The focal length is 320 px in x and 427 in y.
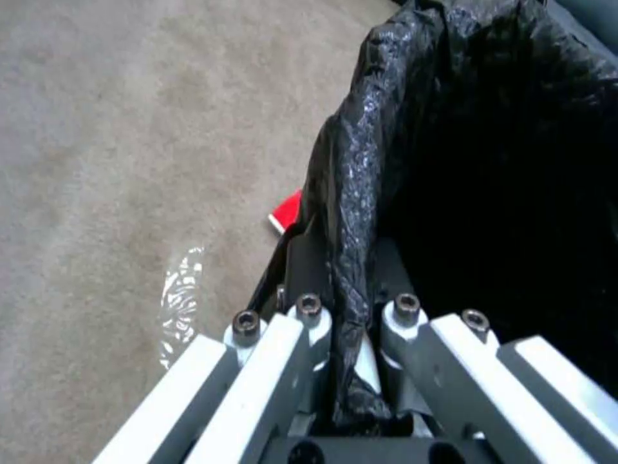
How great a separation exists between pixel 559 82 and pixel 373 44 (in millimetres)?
113

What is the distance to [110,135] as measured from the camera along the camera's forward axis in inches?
19.01

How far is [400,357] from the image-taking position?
0.274ft

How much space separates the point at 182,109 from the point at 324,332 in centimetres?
57.4

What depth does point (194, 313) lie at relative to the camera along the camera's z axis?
404mm

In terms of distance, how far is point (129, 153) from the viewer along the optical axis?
1.577 ft

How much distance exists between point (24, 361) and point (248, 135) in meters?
0.41

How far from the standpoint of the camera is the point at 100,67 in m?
0.54

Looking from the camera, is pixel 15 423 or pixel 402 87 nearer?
pixel 402 87

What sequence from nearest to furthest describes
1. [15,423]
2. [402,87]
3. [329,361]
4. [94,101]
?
[329,361]
[402,87]
[15,423]
[94,101]

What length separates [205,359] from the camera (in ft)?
0.24

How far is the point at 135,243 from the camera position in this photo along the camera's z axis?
16.46 inches

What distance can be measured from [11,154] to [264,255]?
0.35 meters

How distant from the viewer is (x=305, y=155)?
2.133ft

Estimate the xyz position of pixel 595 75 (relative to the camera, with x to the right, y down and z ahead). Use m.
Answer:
(0.141, -0.058, 0.156)

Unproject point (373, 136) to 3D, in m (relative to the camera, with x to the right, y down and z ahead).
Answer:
(0.021, -0.024, 0.105)

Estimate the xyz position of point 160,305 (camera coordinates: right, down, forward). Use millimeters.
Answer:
(-188, 69, 393)

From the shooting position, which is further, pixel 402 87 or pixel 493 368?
pixel 402 87

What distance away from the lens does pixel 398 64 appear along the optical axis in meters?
0.12

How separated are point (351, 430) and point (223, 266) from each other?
15.65 inches

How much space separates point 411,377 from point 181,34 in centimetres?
75.8

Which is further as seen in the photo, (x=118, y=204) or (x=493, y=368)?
(x=118, y=204)

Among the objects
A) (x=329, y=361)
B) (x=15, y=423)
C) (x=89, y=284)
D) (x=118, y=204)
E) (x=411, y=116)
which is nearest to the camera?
(x=329, y=361)
